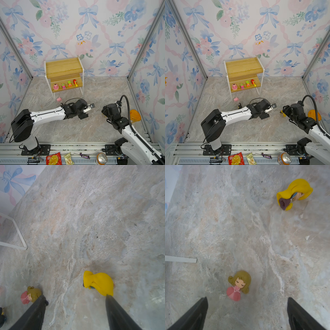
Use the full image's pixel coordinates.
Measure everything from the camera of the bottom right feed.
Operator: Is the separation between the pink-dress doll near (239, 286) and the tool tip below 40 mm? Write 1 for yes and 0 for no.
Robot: 0
